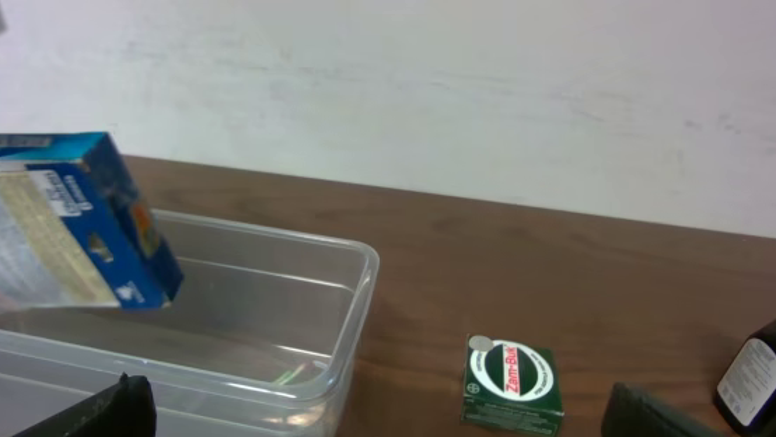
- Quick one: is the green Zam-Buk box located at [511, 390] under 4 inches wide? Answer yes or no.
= Yes
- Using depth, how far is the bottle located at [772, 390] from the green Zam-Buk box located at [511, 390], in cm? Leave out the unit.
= 16.2
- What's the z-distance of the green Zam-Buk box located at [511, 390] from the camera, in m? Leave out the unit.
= 0.292
